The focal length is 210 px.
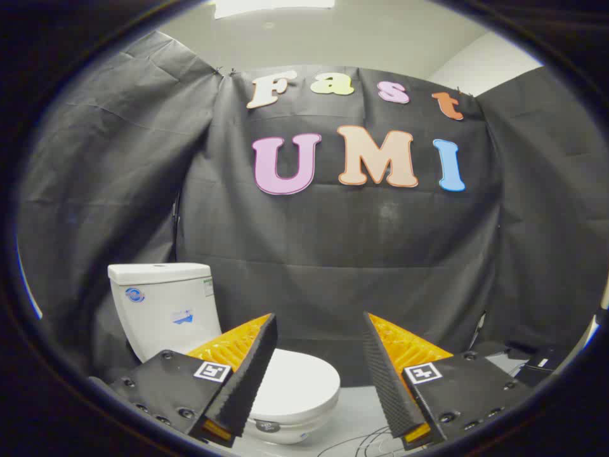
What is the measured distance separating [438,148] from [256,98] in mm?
967

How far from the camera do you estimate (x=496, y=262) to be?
68.7 cm

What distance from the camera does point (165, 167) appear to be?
71.8 cm

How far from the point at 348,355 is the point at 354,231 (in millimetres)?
624

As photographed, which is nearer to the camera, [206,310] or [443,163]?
[206,310]

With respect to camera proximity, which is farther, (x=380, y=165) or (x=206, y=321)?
(x=380, y=165)

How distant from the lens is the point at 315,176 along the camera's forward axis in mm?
828

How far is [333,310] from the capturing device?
30.83 inches

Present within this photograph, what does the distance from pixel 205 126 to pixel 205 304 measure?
0.964 metres

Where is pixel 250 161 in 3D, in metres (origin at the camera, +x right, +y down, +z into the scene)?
(-0.252, -0.349, 0.884)

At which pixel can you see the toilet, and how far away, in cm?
(170,310), 44.6 cm

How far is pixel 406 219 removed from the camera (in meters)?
0.769

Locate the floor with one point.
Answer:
(354,412)

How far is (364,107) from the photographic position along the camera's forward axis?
0.809 m

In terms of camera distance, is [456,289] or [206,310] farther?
[456,289]

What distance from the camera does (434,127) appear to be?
76.5 cm

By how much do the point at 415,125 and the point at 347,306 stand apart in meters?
1.001

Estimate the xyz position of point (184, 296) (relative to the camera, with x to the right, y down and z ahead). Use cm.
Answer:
(-36.7, 22.4, 51.8)

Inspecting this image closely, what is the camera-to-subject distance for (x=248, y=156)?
2.905 ft
